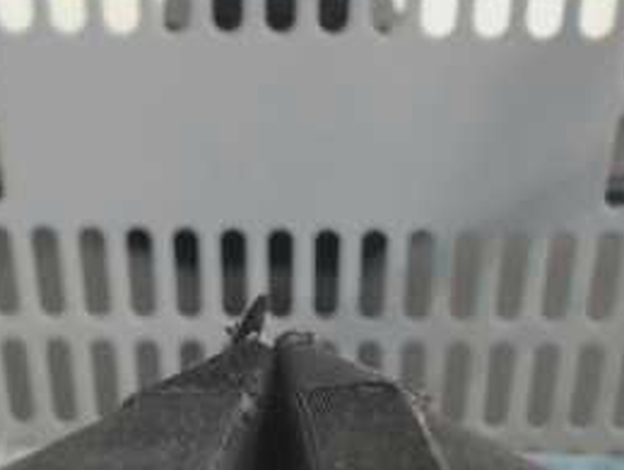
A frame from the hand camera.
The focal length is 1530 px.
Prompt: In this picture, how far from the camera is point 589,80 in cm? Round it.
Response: Roughly 43 cm.

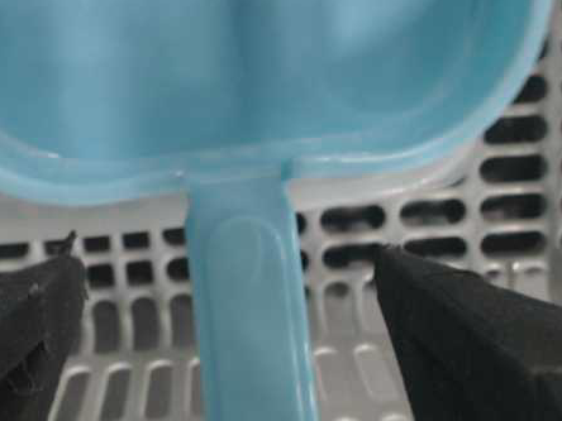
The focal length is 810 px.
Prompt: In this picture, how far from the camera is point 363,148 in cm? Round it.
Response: Roughly 18 cm.

